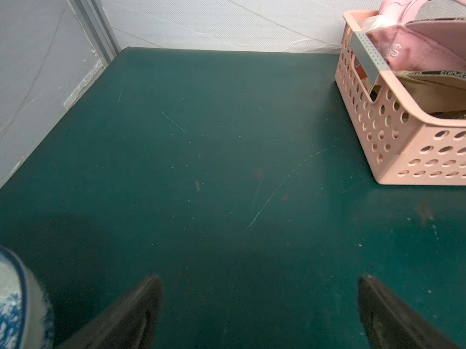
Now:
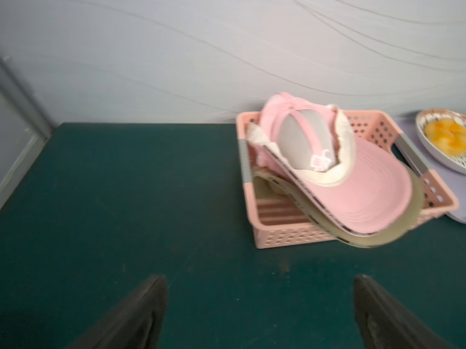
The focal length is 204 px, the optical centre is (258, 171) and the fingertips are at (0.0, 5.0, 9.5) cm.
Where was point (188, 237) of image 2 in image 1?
[277, 161]
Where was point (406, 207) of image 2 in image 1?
out of view
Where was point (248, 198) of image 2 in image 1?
[394, 88]
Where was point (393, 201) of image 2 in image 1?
out of view
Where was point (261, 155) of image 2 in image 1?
[398, 41]
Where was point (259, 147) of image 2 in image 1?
[395, 30]
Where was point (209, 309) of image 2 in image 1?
[320, 250]
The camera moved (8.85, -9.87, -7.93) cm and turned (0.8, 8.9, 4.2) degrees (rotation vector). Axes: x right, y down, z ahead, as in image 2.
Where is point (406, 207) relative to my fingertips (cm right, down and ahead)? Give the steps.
Same point in image 1: out of view, so can't triangulate
Depth ≈ 24.0 cm
Right of the camera ≈ 17.4 cm
Down from the camera ≈ 3.9 cm
From the fingertips = (right, down, depth) − fingertips = (17.4, 3.9, 24.0) − (0.0, 5.0, 9.5) = (17.4, -1.1, 14.5) cm
Would closing now pinch that exact spot? no
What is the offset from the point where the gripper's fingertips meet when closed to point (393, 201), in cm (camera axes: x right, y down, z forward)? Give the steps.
Same point in image 1: out of view, so can't triangulate
Depth ≈ 24.5 cm
Right of the camera ≈ 16.3 cm
Down from the camera ≈ 3.4 cm
From the fingertips = (right, down, depth) − fingertips = (16.3, 3.4, 24.5) − (0.0, 5.0, 9.5) = (16.3, -1.6, 15.0) cm
Would closing now pinch that exact spot? no
